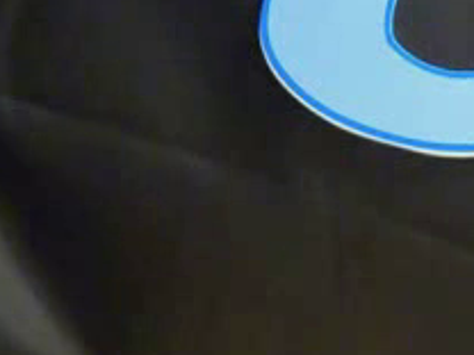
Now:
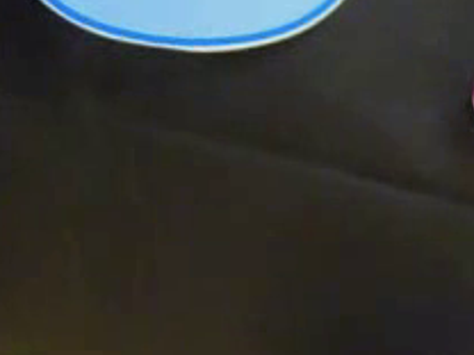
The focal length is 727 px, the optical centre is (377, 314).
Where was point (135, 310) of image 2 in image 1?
out of view
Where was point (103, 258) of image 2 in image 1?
[314, 334]
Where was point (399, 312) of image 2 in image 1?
out of view
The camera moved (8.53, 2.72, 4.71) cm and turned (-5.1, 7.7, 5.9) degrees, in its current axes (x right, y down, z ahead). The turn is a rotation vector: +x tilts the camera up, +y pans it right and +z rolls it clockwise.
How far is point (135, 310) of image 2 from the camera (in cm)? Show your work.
In image 1: out of view, so can't triangulate
Depth ≈ 57.5 cm
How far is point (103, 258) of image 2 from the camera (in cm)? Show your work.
In image 1: (314, 334)
Lens distortion: too large to triangulate
Depth ≈ 56.3 cm
